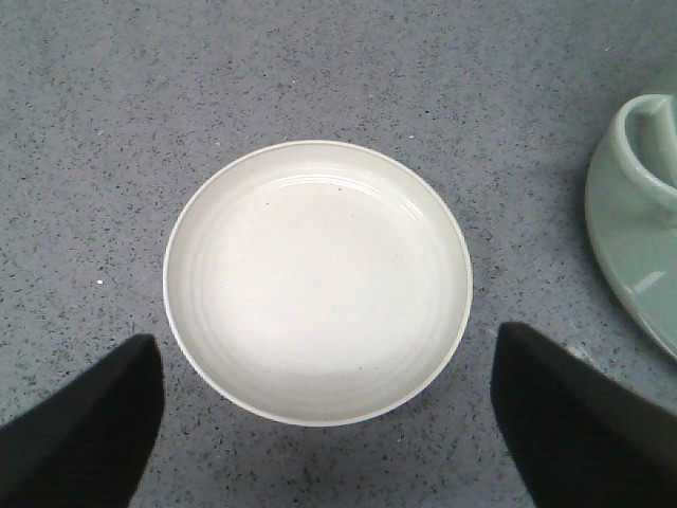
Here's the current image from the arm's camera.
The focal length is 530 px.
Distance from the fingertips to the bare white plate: 8.9 inches.
